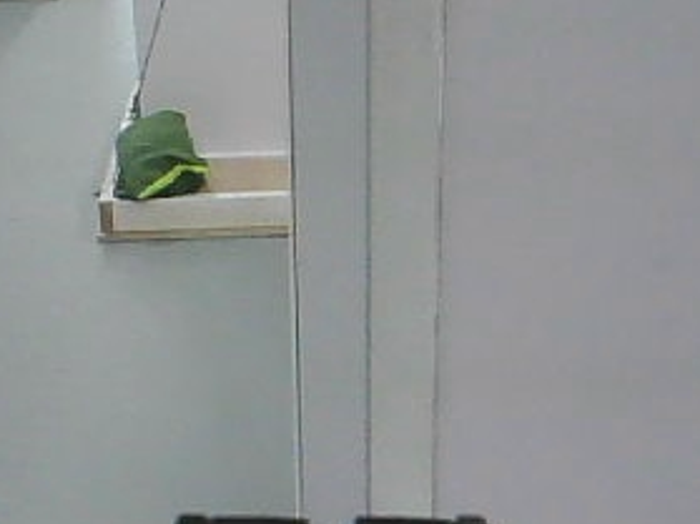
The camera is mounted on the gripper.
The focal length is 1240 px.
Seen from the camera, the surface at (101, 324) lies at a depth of 227.9 cm.
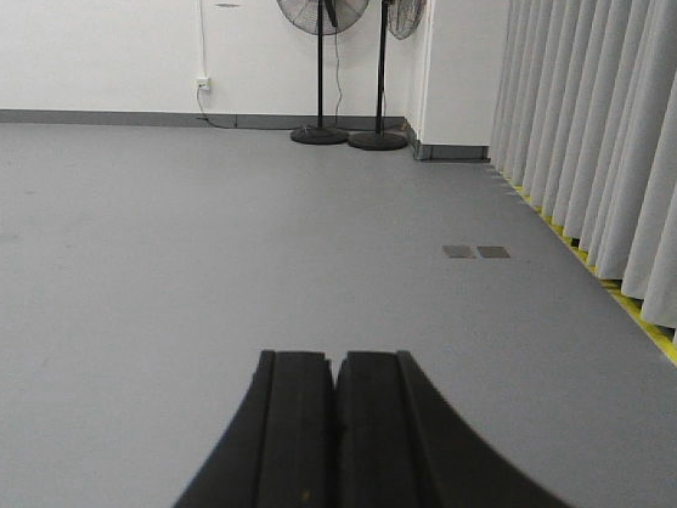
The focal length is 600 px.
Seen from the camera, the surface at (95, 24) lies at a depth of 393.2 cm.
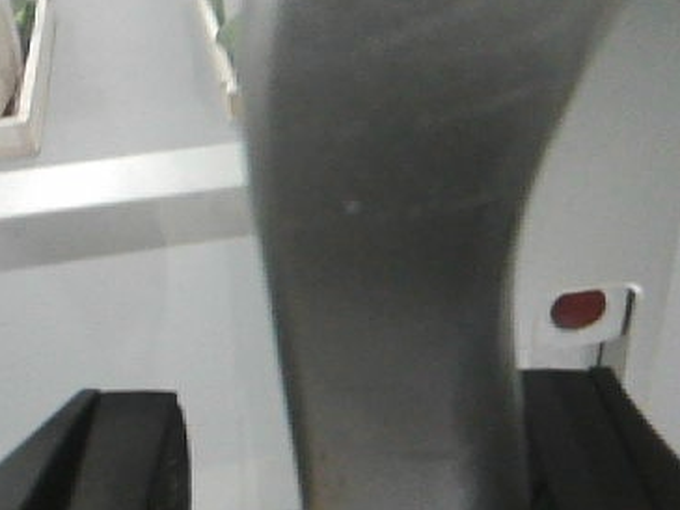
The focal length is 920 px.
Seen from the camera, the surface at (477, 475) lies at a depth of 9.1 cm.
